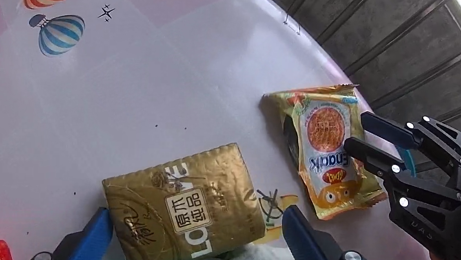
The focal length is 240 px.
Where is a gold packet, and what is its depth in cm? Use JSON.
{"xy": [184, 212], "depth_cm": 11.1}
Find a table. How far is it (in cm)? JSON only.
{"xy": [119, 85], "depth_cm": 14.9}
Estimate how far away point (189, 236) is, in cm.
10.9
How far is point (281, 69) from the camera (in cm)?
17.6
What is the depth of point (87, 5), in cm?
16.1
